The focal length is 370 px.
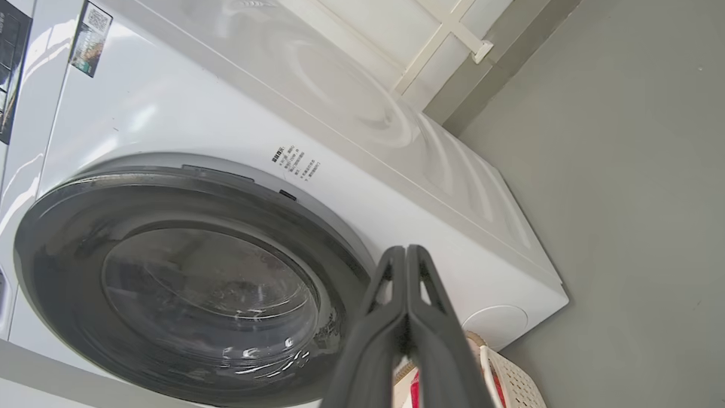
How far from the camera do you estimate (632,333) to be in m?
0.442

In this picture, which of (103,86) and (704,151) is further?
(704,151)

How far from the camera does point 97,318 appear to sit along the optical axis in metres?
0.520

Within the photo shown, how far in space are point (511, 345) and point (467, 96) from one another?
809 millimetres

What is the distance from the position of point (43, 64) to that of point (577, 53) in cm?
100.1

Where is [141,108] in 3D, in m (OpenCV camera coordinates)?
(-0.213, -0.092, 0.379)

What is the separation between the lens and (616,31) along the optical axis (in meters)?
0.790

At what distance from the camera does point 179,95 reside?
375 millimetres

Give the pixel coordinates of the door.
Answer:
(63,242)

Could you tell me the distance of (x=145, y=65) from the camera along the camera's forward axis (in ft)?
1.193

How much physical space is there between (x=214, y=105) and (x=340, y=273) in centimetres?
22.7

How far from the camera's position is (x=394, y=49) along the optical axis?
4.293 ft

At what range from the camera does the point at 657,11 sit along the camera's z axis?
2.315 feet

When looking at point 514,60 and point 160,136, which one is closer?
point 160,136

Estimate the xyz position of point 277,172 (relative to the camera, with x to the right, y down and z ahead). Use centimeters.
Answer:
(-9.1, -3.3, 41.0)

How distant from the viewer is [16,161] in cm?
42.0

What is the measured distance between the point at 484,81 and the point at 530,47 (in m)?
0.158
